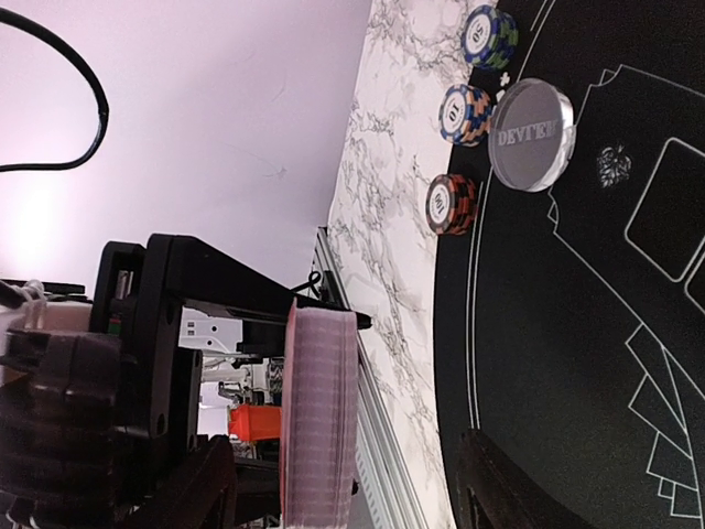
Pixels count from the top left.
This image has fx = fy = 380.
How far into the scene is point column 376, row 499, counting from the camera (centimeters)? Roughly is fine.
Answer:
36 cm or so.
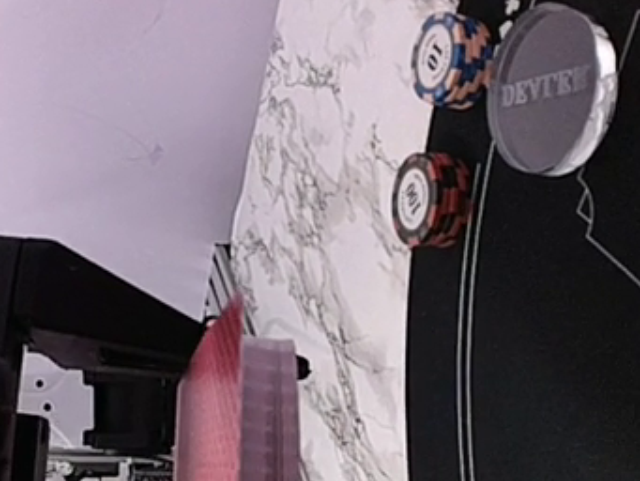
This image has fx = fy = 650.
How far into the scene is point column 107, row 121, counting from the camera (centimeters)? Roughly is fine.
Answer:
63 cm or so.
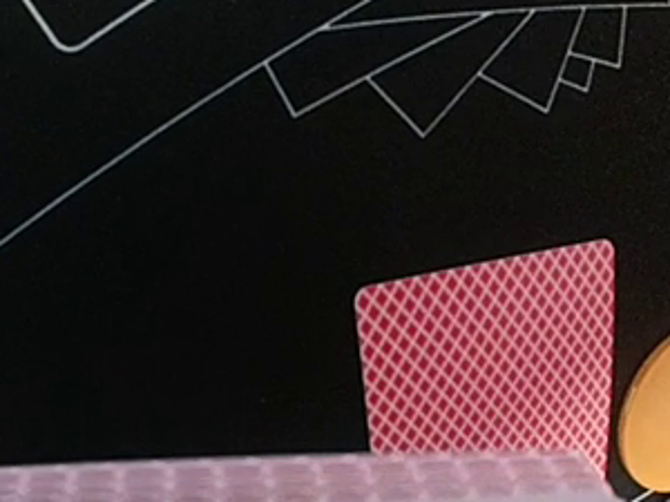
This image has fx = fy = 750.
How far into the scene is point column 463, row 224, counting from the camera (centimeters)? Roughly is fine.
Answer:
16 cm or so.
